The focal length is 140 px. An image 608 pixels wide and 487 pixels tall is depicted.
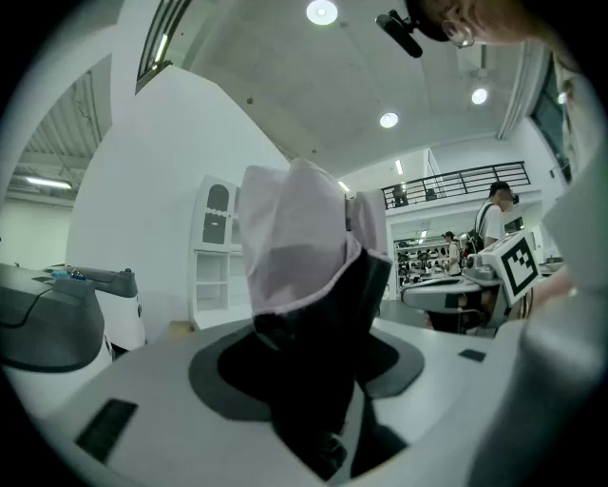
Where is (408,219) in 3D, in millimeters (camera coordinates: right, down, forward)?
(3066, -749, 3626)

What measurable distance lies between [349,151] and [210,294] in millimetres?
5332

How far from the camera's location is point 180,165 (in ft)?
3.27

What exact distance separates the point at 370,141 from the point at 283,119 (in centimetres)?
275.3

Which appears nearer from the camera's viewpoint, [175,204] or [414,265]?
[175,204]

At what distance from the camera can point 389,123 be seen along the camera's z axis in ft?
9.72

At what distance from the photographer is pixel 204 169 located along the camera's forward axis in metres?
1.18

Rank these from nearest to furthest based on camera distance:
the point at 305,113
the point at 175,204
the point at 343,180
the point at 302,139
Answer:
the point at 175,204, the point at 305,113, the point at 302,139, the point at 343,180

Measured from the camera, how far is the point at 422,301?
147 mm

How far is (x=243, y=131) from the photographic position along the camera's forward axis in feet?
5.07

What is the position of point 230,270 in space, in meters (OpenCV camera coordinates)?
(-0.748, 0.262, 1.347)

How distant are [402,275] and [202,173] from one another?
4.93 meters

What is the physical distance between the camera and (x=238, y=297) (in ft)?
4.47

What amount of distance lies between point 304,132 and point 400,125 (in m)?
2.94

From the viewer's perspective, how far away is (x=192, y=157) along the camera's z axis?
1.08m

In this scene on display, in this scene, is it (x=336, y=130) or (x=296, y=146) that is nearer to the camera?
(x=336, y=130)

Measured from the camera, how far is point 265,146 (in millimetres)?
1817

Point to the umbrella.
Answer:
[305,256]
